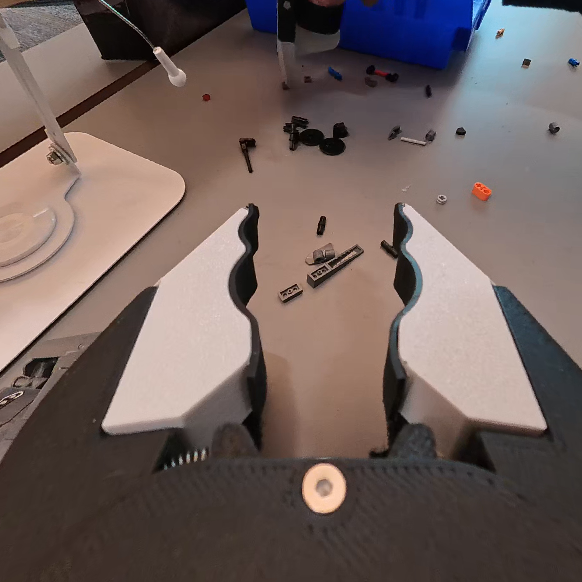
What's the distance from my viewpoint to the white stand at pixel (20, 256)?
272 millimetres

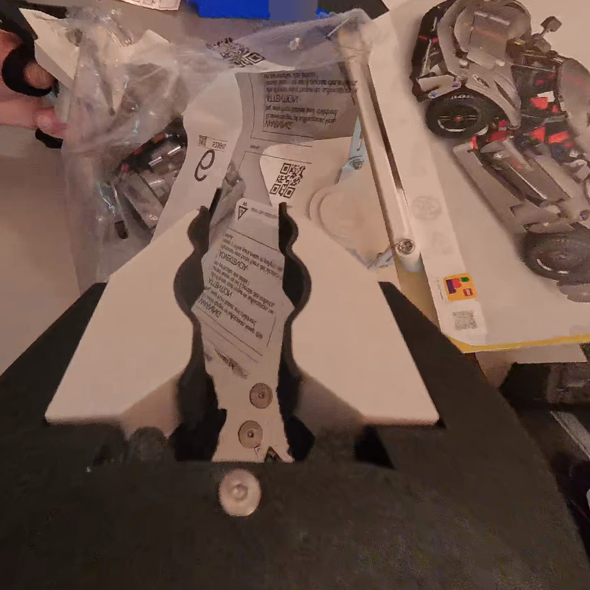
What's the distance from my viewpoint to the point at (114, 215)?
182 millimetres

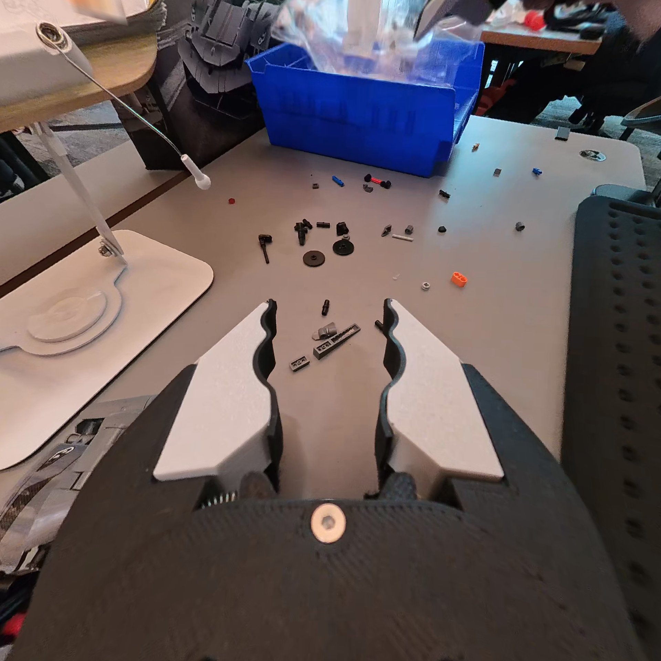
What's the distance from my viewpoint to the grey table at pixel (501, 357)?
235 millimetres

